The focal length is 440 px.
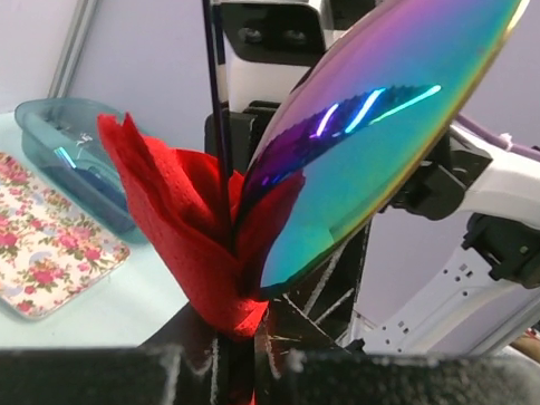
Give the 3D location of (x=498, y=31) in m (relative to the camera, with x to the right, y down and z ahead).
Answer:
(0.037, -0.027, 0.073)

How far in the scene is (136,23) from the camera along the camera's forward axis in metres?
0.85

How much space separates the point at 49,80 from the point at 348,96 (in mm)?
976

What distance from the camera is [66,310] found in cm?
55.3

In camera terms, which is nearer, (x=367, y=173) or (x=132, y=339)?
(x=367, y=173)

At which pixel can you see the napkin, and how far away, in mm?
(183,228), 89 mm

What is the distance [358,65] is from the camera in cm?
8.0

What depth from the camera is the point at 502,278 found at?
0.48 metres

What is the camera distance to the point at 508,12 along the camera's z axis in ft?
0.24

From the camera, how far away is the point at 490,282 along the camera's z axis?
1.594 feet

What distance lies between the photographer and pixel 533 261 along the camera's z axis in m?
0.46

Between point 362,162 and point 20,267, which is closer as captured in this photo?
point 362,162

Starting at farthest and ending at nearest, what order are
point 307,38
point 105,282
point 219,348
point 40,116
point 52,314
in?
point 40,116 → point 105,282 → point 52,314 → point 307,38 → point 219,348

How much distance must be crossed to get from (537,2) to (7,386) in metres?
0.83

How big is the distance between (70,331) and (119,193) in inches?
12.53

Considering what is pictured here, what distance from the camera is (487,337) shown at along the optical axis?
0.87m

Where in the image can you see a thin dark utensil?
(213,60)

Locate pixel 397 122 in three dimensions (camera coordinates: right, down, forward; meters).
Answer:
(0.022, -0.014, 0.077)

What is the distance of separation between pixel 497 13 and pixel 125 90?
91.9cm
